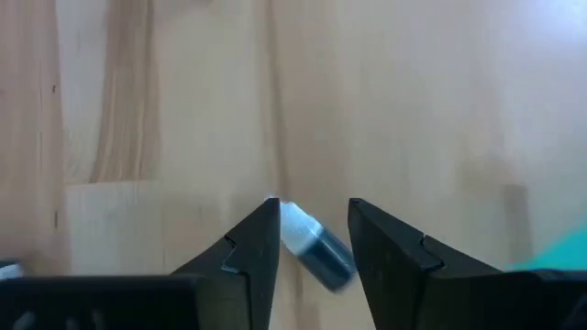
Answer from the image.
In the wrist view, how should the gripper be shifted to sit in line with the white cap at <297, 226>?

The horizontal and vertical correction to target the white cap at <297, 226> is 0.008 meters left and 0.016 meters down.

